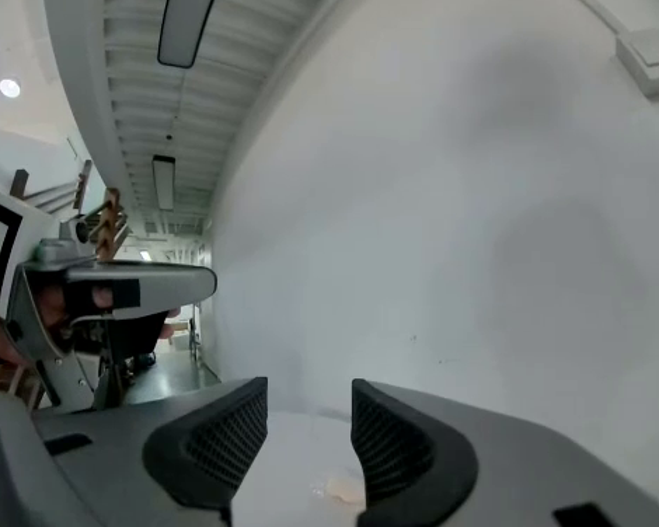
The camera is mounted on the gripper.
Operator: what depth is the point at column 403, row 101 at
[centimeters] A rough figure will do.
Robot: About 41 centimeters.
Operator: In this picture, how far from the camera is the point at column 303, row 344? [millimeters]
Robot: About 699 millimeters.
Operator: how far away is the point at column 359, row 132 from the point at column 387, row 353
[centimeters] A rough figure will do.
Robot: About 55 centimeters.
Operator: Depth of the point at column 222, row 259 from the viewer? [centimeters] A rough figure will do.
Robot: About 179 centimeters.
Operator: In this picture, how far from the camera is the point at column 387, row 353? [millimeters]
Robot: About 435 millimeters.
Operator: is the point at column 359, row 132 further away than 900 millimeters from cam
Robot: No.
